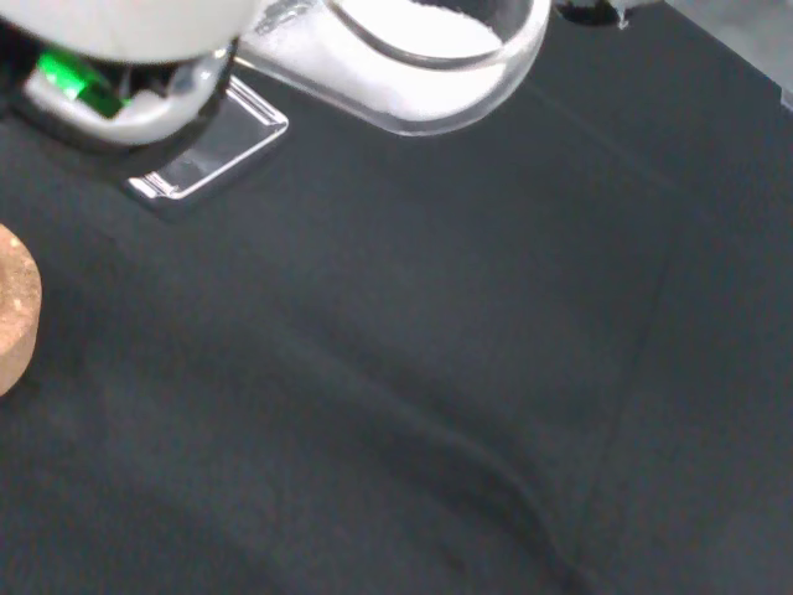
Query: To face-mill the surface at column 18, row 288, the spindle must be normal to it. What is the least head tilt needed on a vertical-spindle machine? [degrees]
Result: 15 deg
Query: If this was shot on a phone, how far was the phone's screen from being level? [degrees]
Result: 44 deg
